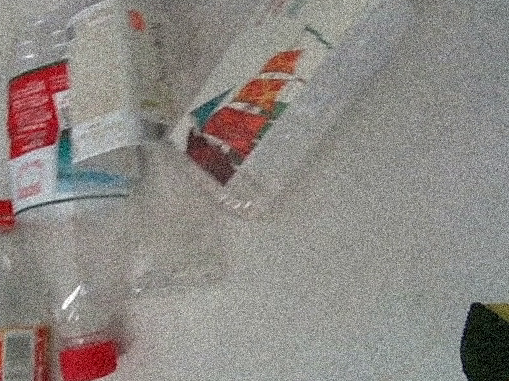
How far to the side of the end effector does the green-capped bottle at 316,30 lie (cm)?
right: 3.9
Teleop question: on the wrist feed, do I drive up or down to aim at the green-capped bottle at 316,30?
up
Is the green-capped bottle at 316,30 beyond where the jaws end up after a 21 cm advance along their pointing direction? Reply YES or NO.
NO
